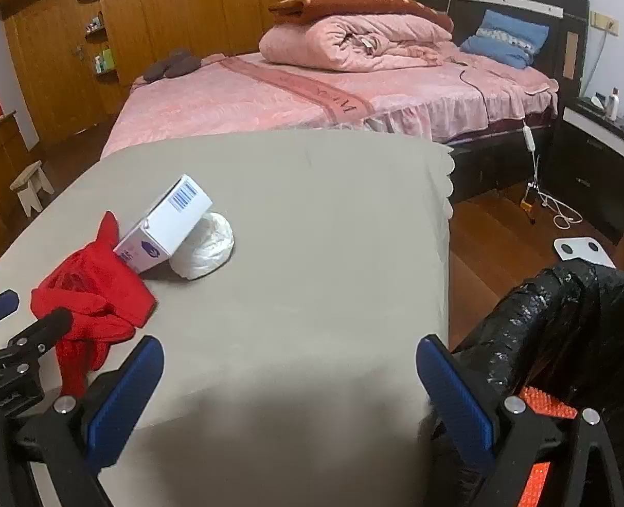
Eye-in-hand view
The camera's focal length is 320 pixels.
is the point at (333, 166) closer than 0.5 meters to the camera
Yes.
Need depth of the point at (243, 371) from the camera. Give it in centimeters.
18.6
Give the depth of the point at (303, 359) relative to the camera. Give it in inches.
7.5
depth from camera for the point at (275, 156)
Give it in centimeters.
38.8
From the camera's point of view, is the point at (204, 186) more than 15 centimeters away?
Yes.
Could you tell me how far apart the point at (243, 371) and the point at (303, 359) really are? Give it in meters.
0.039
